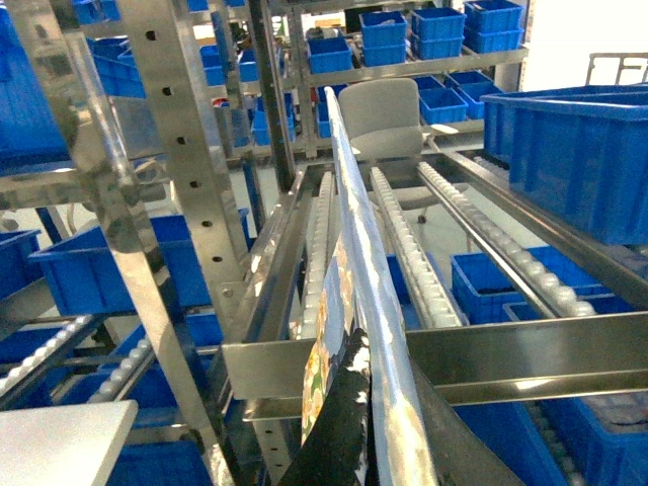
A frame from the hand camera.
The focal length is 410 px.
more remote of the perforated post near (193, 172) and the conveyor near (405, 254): the conveyor
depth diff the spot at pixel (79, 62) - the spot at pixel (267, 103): -63 cm
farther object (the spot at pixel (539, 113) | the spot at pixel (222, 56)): the spot at pixel (222, 56)
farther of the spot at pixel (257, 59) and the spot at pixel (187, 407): the spot at pixel (257, 59)
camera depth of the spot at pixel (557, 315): 49 cm
